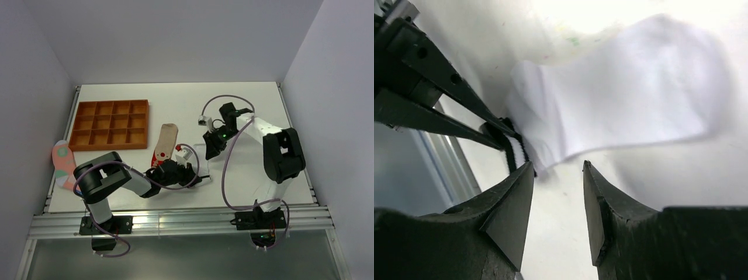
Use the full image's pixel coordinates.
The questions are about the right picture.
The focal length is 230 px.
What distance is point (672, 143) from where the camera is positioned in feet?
0.544

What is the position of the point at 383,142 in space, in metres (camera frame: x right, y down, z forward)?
(-0.360, 0.008, 0.448)

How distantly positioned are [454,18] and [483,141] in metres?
0.151

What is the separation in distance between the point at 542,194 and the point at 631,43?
0.566 feet

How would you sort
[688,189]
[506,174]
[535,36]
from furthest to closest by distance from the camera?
[506,174], [535,36], [688,189]

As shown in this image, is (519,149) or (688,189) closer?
(688,189)

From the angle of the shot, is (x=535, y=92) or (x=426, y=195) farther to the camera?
(x=426, y=195)

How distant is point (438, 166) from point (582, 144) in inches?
10.11

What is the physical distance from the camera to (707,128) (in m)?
0.151

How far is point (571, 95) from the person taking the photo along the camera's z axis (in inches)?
7.83

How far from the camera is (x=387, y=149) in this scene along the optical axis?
0.446m

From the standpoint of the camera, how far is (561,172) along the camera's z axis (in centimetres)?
22.8

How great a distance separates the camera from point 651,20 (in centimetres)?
15.2

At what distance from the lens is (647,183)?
0.184 metres

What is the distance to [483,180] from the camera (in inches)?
11.97

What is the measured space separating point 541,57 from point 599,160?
106 millimetres

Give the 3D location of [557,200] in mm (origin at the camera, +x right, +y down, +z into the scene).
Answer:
(-8, 64, 241)
